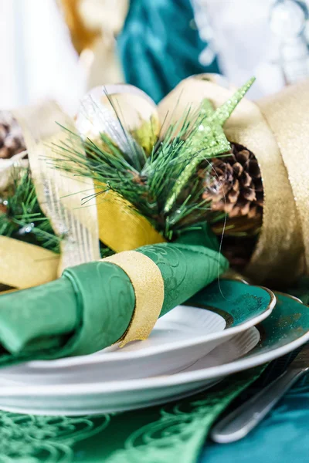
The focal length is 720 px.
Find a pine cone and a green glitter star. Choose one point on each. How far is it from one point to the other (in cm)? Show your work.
Pine cone: pixel (234, 184), depth ~ 47.9 cm
Green glitter star: pixel (205, 139), depth ~ 45.7 cm
Offset across the image ~ 3.4 cm
Depth offset = 47.9 - 45.7 = 2.2 cm
Straight-line distance = sqrt(offset across the image**2 + depth offset**2) = sqrt(3.4**2 + 2.2**2) = 4.0 cm
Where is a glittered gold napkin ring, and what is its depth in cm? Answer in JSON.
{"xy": [142, 292], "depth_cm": 38.6}
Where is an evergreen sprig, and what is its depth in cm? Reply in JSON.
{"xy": [157, 170], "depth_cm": 45.8}
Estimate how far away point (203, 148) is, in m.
0.45
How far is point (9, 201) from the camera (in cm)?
48.0
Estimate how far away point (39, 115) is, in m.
0.49
